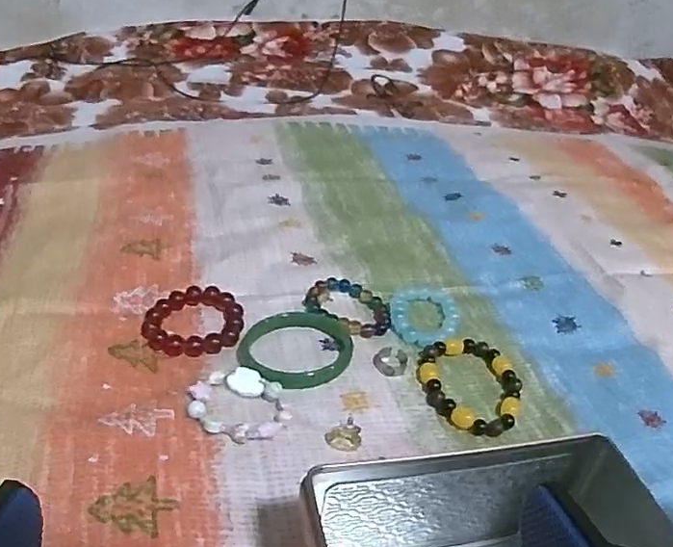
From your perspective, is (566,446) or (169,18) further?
(169,18)

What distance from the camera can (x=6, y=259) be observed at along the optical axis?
46.0 centimetres

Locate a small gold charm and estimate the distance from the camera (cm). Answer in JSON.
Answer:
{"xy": [348, 435], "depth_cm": 32.7}

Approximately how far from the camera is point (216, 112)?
833 millimetres

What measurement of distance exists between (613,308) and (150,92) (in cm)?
73.4

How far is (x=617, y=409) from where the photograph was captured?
361 mm

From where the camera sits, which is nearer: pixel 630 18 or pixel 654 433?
pixel 654 433

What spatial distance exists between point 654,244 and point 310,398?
1.511ft

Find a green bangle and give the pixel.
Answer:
[295,353]

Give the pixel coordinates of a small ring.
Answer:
(388, 360)

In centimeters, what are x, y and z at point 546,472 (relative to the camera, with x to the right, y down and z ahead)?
(9.7, 8.8, 24.6)

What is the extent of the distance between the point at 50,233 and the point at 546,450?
1.510ft

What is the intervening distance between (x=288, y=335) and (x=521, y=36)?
1.117 metres

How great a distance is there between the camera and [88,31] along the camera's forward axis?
3.505ft

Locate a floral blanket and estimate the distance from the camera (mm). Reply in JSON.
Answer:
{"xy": [367, 65], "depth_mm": 1060}

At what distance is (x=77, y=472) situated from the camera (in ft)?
0.899

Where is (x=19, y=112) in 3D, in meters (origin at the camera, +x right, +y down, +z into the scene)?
(-0.476, -0.257, 0.790)

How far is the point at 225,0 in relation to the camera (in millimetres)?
1105

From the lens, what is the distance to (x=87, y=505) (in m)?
0.257

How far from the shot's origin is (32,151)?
2.248 ft

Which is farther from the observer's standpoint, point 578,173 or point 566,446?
point 578,173
